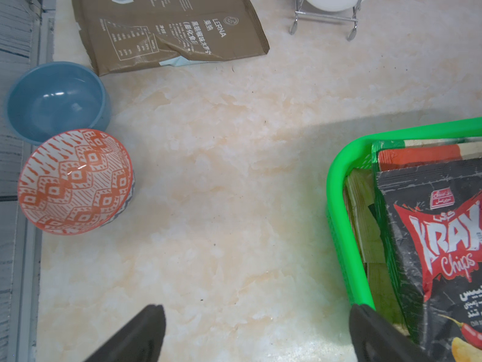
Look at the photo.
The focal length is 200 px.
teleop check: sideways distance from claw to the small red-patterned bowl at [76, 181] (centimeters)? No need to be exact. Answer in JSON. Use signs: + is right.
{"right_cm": -22}
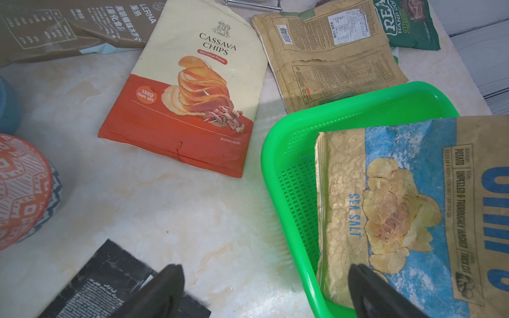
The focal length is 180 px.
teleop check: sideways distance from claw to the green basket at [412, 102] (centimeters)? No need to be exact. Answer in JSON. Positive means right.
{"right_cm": 28}
